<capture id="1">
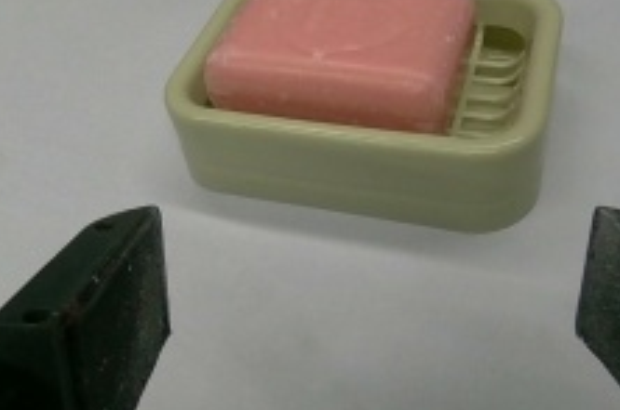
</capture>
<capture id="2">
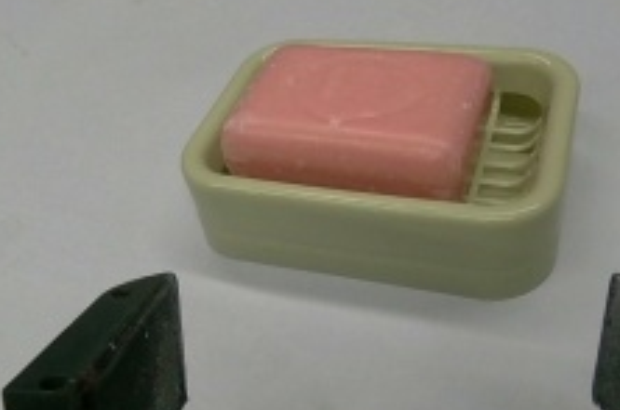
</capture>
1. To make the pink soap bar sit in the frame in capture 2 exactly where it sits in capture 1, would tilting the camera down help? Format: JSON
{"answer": "yes"}
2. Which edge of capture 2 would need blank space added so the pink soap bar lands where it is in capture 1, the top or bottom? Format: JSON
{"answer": "bottom"}
